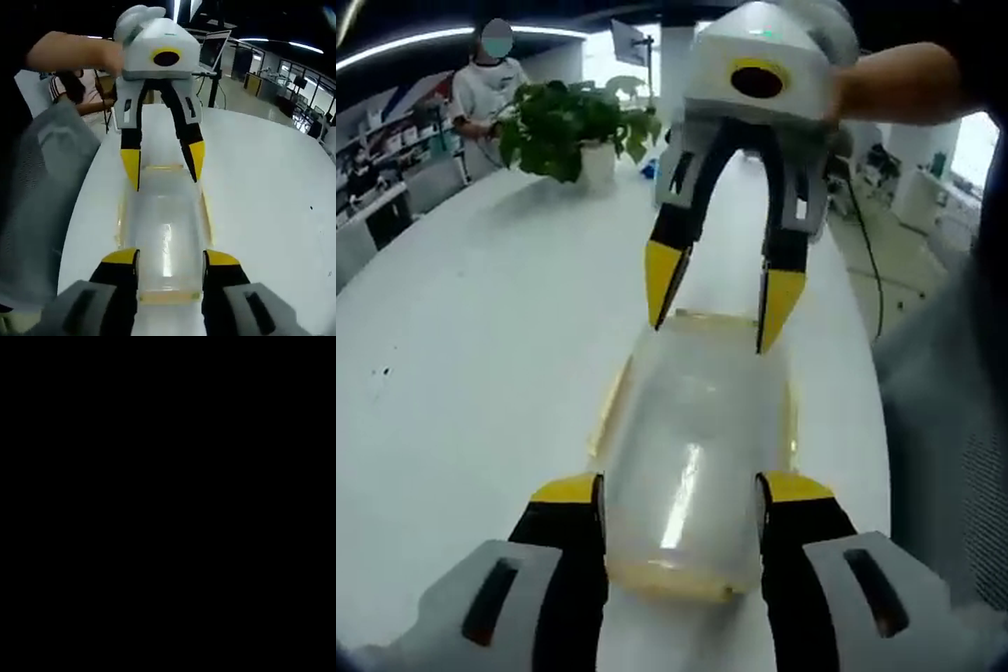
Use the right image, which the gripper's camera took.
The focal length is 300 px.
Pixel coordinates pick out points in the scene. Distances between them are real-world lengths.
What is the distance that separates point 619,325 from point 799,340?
7.70 inches

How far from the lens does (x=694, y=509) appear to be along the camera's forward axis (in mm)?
189

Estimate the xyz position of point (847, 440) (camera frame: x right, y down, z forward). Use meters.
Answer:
(0.157, 0.094, 0.221)

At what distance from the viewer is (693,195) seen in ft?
0.504

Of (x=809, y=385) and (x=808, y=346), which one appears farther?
(x=808, y=346)

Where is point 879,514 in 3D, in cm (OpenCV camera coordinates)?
(17.4, 15.1, 16.9)

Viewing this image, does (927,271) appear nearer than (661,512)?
No

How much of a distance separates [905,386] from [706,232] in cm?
36.8

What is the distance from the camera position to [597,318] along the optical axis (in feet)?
1.059

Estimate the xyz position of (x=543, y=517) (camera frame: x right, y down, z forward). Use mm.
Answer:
(-40, 55, 72)

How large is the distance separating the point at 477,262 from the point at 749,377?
0.465 metres

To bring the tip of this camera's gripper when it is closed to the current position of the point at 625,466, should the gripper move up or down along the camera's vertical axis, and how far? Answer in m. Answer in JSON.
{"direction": "down", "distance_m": 0.051}

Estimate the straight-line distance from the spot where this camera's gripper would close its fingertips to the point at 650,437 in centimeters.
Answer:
11.2

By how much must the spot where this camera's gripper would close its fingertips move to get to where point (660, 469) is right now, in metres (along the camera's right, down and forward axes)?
(-0.010, 0.053, 0.087)

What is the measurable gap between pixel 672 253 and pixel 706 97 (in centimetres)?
9.0

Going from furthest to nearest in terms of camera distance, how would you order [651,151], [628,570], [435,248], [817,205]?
1. [651,151]
2. [435,248]
3. [628,570]
4. [817,205]

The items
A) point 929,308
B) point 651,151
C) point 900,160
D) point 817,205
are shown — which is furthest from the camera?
point 900,160

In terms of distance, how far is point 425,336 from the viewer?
0.302 metres

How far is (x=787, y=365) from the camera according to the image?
27.9 centimetres

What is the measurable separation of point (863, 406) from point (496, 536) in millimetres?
347

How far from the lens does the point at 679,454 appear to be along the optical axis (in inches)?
8.68

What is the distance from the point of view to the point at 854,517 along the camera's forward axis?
17.2cm

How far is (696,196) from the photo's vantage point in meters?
0.156

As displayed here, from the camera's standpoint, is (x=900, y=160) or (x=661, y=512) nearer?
(x=661, y=512)

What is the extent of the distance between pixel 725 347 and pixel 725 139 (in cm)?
20.0

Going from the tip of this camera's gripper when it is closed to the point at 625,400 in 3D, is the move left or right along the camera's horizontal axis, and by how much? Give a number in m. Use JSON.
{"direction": "left", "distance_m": 0.042}

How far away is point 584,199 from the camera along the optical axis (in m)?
0.581
